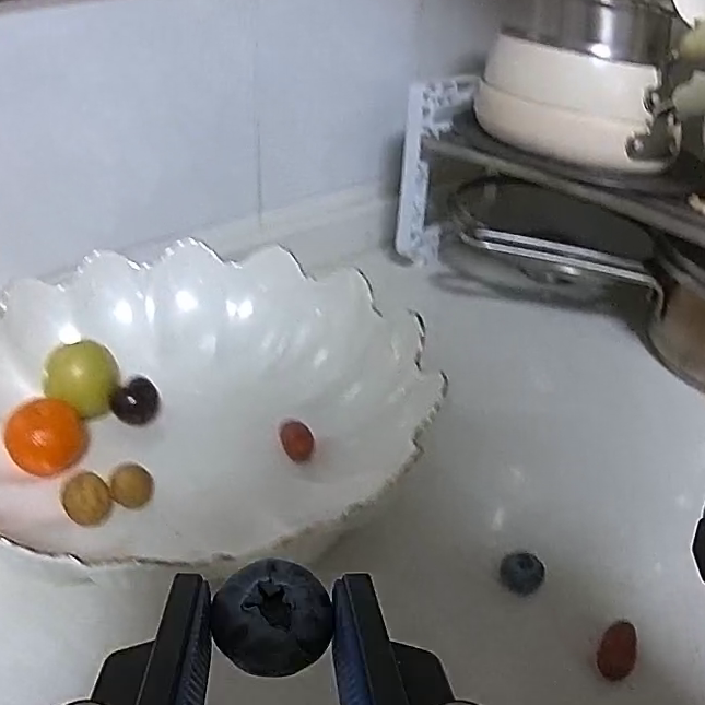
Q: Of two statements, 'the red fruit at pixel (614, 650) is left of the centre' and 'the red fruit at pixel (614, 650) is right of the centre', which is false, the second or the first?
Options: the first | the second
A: the first
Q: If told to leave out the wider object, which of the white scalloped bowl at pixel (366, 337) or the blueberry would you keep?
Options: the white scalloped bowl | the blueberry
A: the blueberry
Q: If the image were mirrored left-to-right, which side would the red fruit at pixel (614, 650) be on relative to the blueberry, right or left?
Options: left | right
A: left
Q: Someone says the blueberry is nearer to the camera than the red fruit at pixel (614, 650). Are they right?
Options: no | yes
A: yes
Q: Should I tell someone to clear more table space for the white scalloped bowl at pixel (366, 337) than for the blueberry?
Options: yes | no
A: yes
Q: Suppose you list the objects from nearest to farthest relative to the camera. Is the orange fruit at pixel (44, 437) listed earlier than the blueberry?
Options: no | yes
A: no
